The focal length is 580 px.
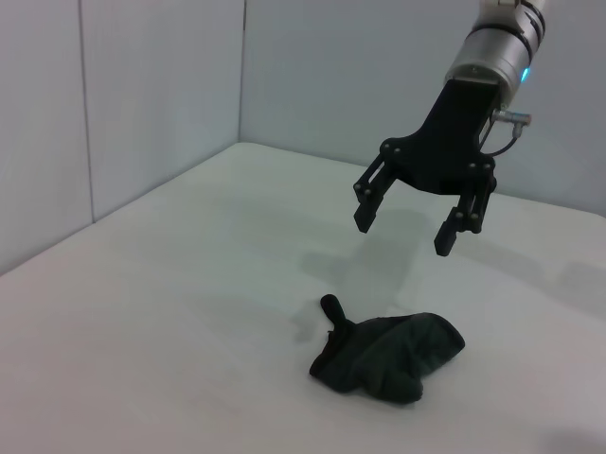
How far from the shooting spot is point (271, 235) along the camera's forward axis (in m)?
0.69

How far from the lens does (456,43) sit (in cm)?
82.7

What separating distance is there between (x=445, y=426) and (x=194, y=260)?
1.002 feet

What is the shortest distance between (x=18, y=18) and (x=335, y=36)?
0.50 meters

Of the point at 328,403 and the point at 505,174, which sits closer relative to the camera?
the point at 328,403

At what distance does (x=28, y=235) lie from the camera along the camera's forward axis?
574 mm

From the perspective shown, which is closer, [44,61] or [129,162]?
[44,61]

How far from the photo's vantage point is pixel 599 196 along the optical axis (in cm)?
85.2

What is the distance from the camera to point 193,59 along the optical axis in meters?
0.79

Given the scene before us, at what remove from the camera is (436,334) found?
492 mm

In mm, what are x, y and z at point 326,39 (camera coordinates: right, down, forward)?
(45, -292, 886)

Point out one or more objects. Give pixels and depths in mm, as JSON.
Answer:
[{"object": "rag", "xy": [388, 355], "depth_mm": 460}]

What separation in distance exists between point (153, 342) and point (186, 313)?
0.163ft

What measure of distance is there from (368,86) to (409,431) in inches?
23.49

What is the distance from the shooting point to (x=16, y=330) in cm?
48.1

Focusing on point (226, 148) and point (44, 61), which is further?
point (226, 148)

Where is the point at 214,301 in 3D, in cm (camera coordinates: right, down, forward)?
(-7.8, 6.8, 55.0)

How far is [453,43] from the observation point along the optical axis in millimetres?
829
